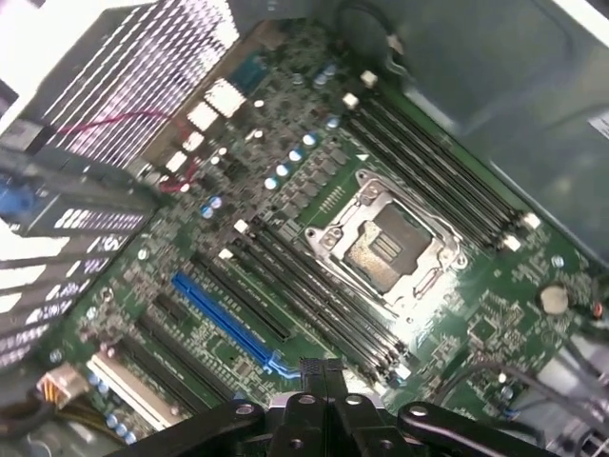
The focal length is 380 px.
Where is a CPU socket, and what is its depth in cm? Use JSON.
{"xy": [390, 248], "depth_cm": 26.9}
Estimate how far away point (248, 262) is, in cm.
27.2
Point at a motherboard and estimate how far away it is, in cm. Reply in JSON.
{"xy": [333, 228], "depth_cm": 26.9}
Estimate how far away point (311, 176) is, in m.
0.266
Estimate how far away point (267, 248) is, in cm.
26.8
